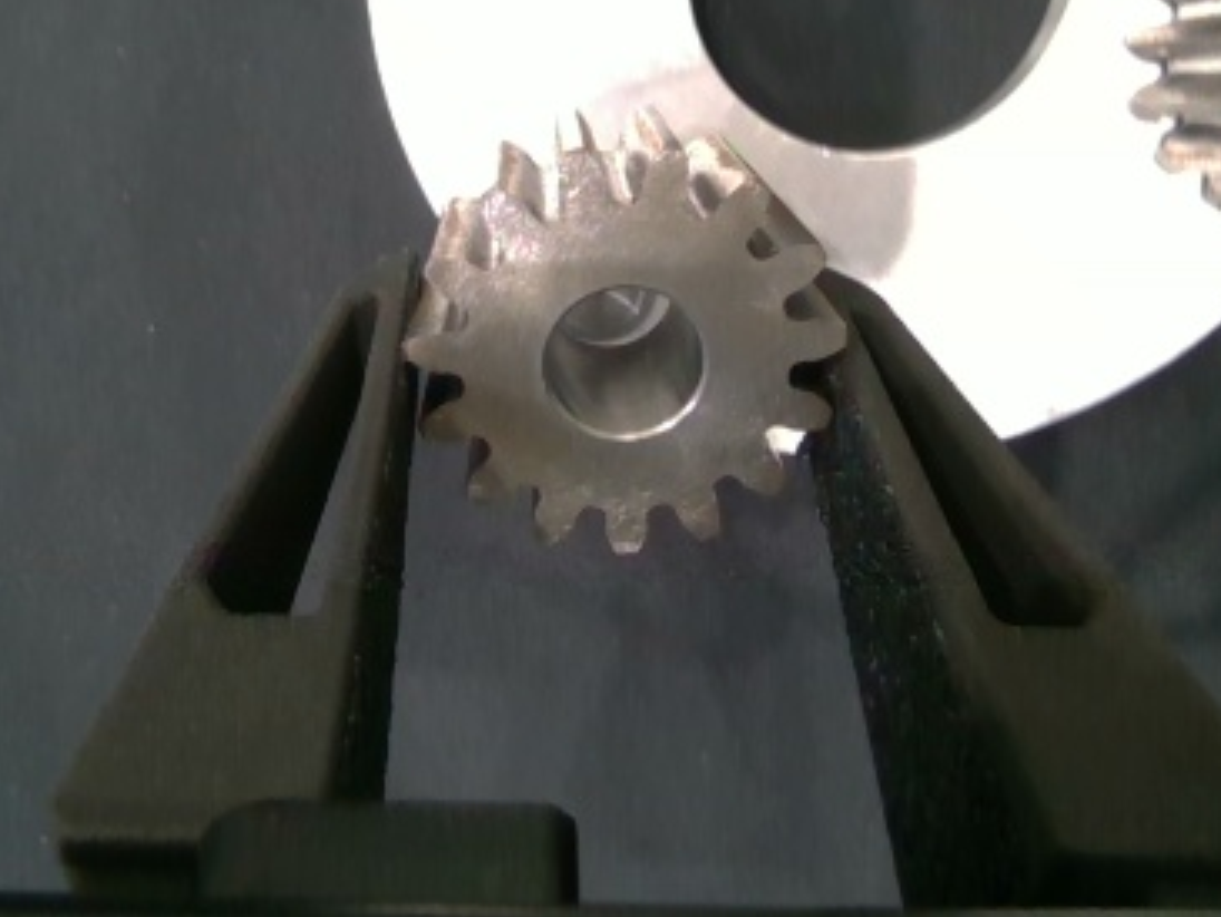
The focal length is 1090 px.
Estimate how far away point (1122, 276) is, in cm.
15.2
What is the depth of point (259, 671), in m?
0.072
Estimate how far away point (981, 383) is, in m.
0.158
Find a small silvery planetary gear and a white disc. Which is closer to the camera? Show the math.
Small silvery planetary gear: pixel (617, 396), depth ≈ 11.0 cm
White disc: pixel (1055, 259), depth ≈ 15.2 cm
Depths: 11.0 < 15.2
Answer: small silvery planetary gear
